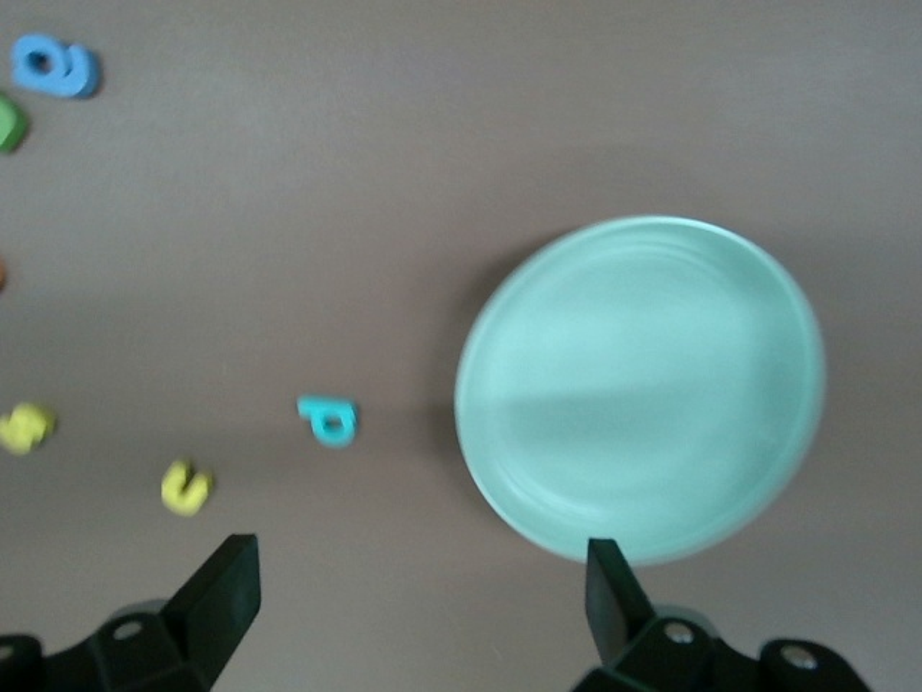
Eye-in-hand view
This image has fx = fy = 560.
Prompt: With the gripper opened to 40 cm, will the green plate at <640, 391> fit between the fingers?
Options: No | Yes
Response: Yes

Prompt: Tell me how far into the scene the green plate at <640, 391> sits, measured from the camera.
Options: 11.8 cm | 32.2 cm | 19.5 cm | 7.2 cm
Response: 32.2 cm

